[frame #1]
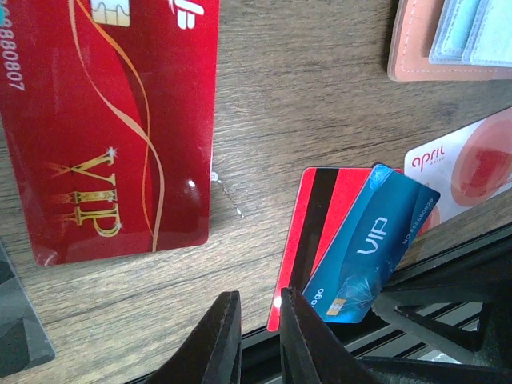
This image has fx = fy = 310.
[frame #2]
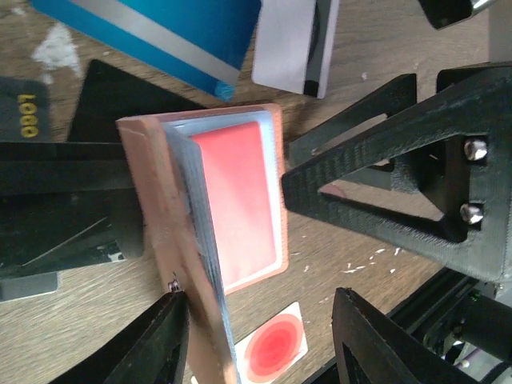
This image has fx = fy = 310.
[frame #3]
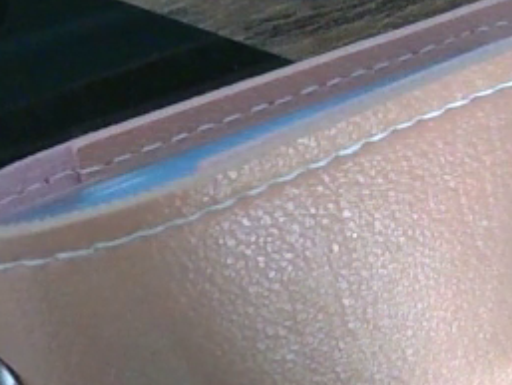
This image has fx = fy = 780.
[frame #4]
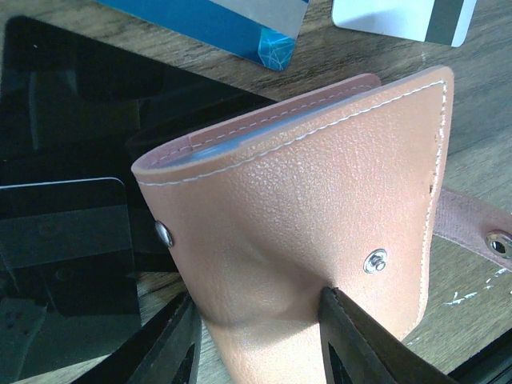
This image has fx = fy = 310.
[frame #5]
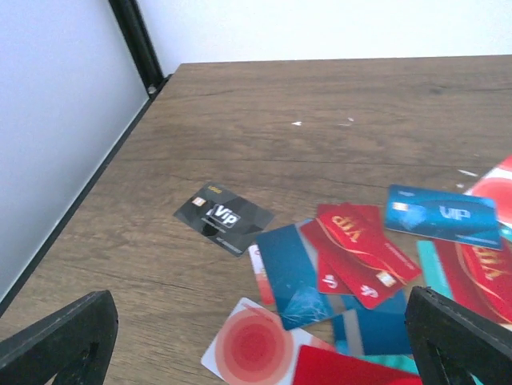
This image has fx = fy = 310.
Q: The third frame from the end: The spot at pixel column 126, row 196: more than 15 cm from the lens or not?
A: Nope
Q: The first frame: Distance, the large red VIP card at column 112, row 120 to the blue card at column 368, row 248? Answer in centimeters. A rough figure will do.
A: Just about 13 cm.
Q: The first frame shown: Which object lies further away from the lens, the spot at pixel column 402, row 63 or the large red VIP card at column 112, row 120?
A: Farther: the spot at pixel column 402, row 63
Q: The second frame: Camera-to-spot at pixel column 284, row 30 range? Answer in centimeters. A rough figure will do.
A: Approximately 17 cm.
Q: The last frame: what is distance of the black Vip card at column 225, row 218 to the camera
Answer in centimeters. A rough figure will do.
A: The depth is 29 cm.
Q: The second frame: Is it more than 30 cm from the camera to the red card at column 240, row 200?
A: Nope
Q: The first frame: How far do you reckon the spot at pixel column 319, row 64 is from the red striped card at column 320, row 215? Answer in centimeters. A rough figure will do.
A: Roughly 6 cm.
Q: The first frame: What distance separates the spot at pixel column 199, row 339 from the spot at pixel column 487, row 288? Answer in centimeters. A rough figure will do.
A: About 16 cm, straight-line.
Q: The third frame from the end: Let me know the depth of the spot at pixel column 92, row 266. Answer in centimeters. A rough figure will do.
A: The spot at pixel column 92, row 266 sits about 6 cm away.
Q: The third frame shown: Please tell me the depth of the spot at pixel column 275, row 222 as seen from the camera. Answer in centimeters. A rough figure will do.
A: Around 7 cm.
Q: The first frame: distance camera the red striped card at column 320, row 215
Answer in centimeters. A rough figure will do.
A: 13 cm, roughly.
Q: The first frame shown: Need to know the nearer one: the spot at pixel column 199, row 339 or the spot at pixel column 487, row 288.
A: The spot at pixel column 199, row 339, it seems.
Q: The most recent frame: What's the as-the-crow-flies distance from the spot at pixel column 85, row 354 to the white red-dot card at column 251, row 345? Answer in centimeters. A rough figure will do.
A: I'd say 15 cm.
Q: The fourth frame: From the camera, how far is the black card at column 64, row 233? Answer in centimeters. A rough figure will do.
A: It's roughly 7 cm from the lens.
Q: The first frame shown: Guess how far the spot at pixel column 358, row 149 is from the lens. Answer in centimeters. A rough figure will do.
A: About 13 cm from the camera.
